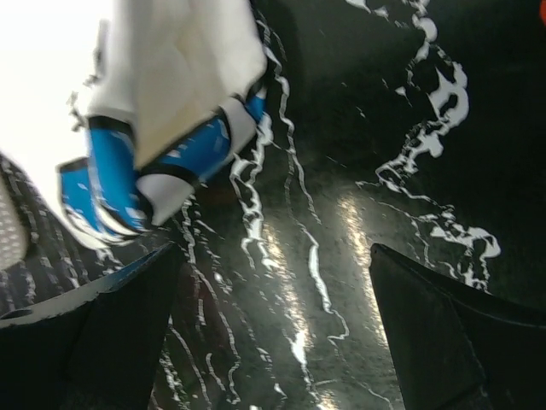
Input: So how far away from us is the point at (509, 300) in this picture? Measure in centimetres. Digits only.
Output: 16.5
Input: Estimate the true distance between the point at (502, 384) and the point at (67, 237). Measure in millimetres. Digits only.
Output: 452
